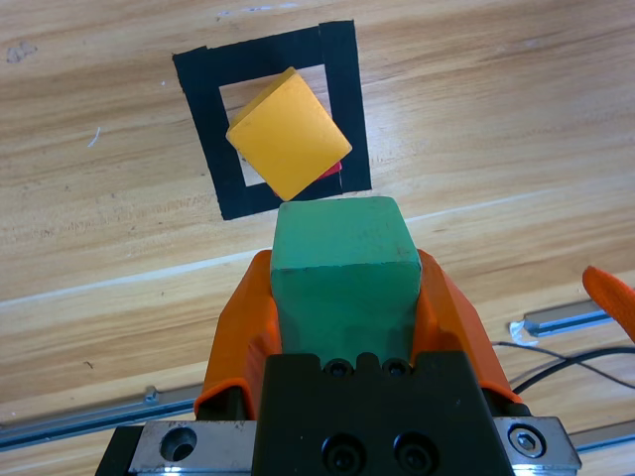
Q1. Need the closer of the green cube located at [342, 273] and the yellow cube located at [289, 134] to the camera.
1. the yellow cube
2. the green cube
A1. 2

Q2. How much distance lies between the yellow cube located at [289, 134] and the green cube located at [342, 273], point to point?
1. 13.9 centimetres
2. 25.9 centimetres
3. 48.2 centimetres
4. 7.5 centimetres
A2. 4

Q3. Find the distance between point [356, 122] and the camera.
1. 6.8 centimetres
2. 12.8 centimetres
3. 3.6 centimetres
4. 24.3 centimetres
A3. 4

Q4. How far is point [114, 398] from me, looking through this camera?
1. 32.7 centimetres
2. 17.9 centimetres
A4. 1

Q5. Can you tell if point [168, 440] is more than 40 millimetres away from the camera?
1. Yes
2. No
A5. 1

